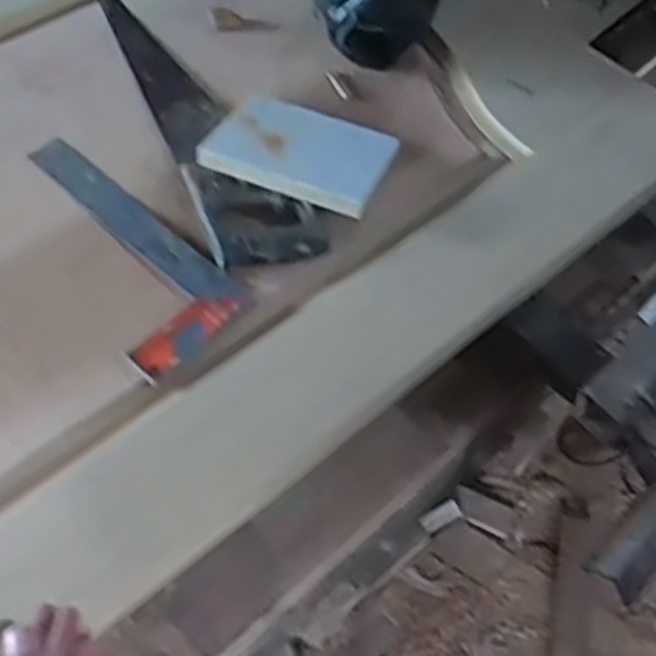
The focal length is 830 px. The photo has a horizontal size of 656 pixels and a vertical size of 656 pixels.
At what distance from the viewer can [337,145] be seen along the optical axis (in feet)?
2.838

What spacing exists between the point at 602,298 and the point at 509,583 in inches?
32.08

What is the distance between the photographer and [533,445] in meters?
1.660

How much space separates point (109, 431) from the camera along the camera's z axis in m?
0.716

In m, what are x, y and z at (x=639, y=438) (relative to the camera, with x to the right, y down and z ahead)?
(0.285, 0.101, 0.764)

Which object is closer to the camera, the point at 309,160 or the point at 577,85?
the point at 309,160

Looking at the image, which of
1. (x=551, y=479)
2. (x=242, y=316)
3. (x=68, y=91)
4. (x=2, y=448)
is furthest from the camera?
(x=551, y=479)

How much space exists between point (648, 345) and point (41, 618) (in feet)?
1.829

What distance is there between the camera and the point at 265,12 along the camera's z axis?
101.5 centimetres

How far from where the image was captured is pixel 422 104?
0.958 meters

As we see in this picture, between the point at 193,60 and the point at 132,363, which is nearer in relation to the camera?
the point at 132,363

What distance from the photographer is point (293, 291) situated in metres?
0.789

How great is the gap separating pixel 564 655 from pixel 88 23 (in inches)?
50.80

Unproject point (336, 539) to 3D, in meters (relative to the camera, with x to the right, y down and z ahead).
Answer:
(0.008, 0.195, 0.772)

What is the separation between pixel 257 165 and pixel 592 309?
15.29 inches

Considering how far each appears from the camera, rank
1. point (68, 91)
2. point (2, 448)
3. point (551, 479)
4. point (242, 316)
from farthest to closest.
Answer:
point (551, 479) → point (68, 91) → point (242, 316) → point (2, 448)

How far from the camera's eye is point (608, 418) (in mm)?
737

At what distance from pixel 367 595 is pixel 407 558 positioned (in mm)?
106

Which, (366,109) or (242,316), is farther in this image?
(366,109)

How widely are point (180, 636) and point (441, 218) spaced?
1.506ft

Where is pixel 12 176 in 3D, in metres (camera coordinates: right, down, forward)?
(-0.331, -0.159, 0.862)

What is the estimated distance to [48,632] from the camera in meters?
0.519

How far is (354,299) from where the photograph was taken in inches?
30.92
